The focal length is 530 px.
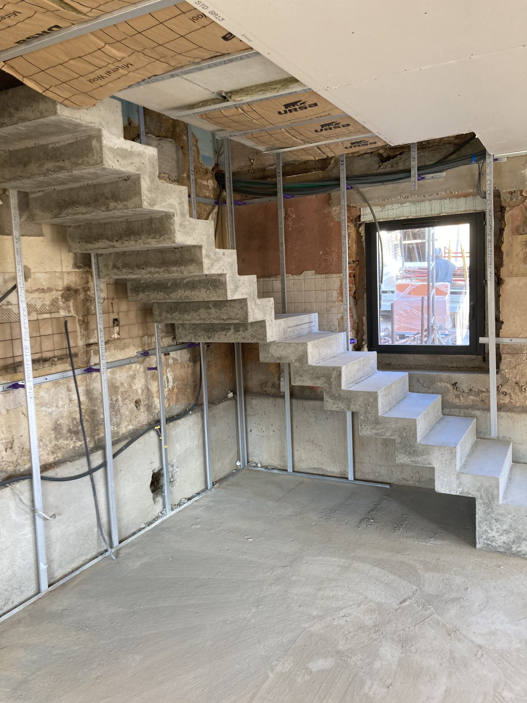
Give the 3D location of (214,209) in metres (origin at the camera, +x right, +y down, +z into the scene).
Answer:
(-0.46, -1.34, 4.99)

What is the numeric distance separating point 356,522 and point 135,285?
8.14 ft

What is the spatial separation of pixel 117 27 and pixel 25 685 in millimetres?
3009

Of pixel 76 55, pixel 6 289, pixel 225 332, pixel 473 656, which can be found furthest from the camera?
pixel 225 332

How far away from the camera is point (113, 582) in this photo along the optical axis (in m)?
3.44

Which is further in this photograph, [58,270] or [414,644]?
[58,270]

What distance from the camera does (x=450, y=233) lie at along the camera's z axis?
471cm

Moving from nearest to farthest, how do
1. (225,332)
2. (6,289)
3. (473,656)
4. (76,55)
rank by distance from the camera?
(76,55) < (473,656) < (6,289) < (225,332)

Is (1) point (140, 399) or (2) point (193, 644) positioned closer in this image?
(2) point (193, 644)

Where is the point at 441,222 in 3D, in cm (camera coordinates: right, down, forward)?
(154, -111, 459)

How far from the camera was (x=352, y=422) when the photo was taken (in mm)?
4875

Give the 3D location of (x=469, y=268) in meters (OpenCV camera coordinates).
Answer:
(1.75, -0.71, 4.52)

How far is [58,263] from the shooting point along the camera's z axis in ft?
11.8

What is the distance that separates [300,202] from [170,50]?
9.13 ft

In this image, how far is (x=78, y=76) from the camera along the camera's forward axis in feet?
7.41

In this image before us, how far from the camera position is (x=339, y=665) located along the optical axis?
262 centimetres

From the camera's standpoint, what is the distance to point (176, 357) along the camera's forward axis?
15.3 ft

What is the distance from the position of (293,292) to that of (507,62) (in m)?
2.93

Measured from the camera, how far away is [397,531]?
392 centimetres

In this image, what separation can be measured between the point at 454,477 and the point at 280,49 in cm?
283

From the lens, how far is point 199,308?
3988mm

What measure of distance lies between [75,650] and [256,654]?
38.3 inches

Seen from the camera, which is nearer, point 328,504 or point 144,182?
point 144,182
